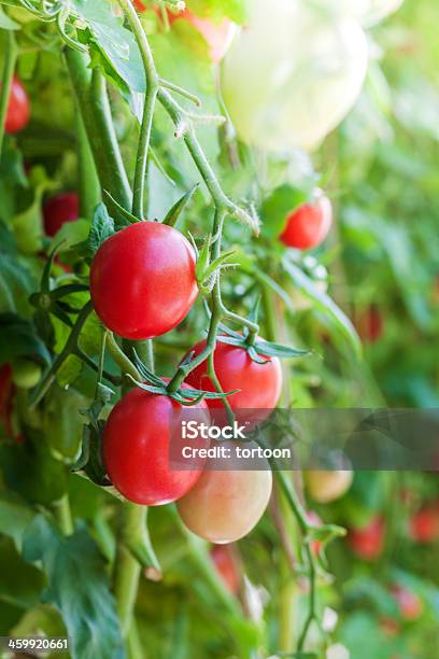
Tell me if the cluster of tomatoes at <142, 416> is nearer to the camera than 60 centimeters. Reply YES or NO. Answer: YES
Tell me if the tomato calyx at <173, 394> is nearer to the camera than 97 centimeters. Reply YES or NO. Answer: YES
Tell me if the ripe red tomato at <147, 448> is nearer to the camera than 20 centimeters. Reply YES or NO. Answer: NO
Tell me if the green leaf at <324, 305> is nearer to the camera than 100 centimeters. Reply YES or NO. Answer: YES
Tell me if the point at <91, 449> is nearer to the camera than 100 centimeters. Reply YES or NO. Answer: YES
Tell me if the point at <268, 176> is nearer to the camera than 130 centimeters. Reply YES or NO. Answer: YES
